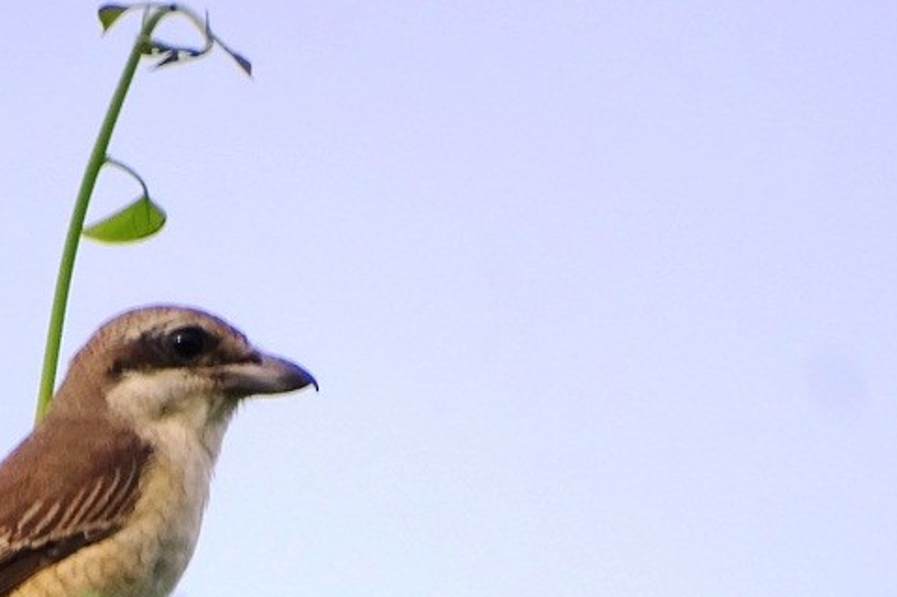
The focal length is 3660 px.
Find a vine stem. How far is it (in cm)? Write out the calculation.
Pixel: (83, 201)
Endpoints: (38, 416), (148, 6)
Apparent size = sqrt((148 - 38)^2 + (416 - 6)^2) = 424 px
Physical size: about 11.0 cm
Depth = focal length * physical size / apparent size = 3660 * 11.0 / 424 = 95.0 cm
